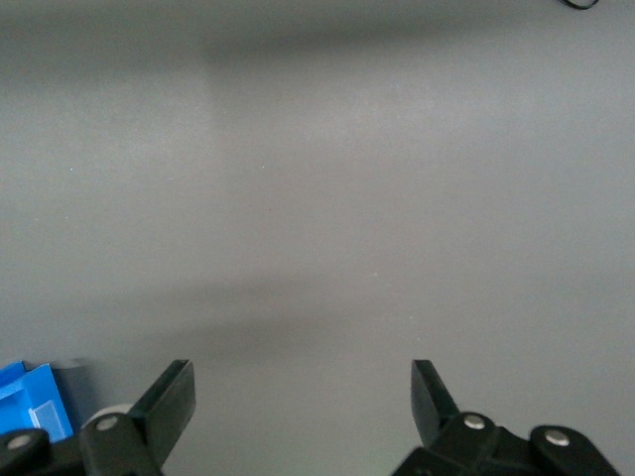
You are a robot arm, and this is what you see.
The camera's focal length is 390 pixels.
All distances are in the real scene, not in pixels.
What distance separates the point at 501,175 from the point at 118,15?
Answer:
about 559 millimetres
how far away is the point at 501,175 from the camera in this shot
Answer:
about 537 millimetres
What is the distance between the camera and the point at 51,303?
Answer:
about 572 millimetres
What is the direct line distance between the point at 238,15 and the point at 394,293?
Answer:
about 437 millimetres
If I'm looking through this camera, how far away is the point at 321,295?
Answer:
about 570 millimetres
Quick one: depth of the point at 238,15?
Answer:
about 499 millimetres
